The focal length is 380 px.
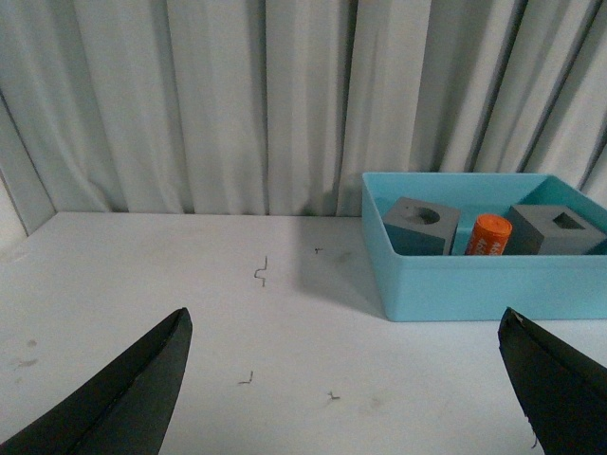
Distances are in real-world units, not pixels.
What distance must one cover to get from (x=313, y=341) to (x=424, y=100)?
0.40 meters

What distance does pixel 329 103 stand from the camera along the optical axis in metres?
0.57

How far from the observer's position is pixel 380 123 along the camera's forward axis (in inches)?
22.55

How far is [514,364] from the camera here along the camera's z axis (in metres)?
0.09

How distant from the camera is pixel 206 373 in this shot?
396 millimetres

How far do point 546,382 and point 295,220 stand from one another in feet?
1.95

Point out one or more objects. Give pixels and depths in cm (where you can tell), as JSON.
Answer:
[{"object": "square-recess cube", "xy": [556, 229], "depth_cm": 49.3}, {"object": "box", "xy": [473, 285]}, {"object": "cylinder", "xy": [489, 235], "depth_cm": 46.2}, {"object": "round-recess cube", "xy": [419, 225], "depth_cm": 49.7}]

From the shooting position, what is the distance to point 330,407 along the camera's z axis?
0.36 meters

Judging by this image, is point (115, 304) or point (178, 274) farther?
point (178, 274)

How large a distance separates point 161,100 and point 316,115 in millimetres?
234

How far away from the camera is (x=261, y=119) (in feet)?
1.94

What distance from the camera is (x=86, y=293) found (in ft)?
1.65

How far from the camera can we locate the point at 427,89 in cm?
57.0

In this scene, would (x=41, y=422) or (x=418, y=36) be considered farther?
(x=418, y=36)

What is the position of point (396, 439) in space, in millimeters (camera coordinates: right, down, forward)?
(84, 185, 337)

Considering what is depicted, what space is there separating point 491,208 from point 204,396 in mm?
536

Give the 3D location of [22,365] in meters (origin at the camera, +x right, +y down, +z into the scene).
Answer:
(-0.300, 0.141, 0.400)

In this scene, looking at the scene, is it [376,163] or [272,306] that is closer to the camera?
[272,306]
